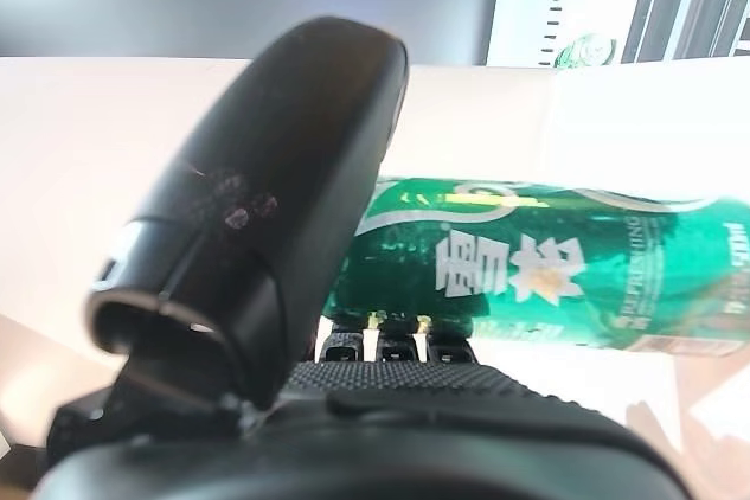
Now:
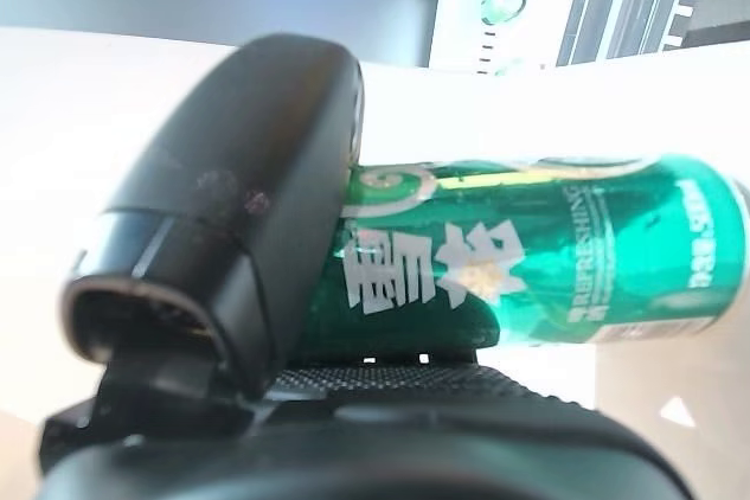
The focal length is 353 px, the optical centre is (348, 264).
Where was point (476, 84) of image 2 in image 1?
[538, 77]
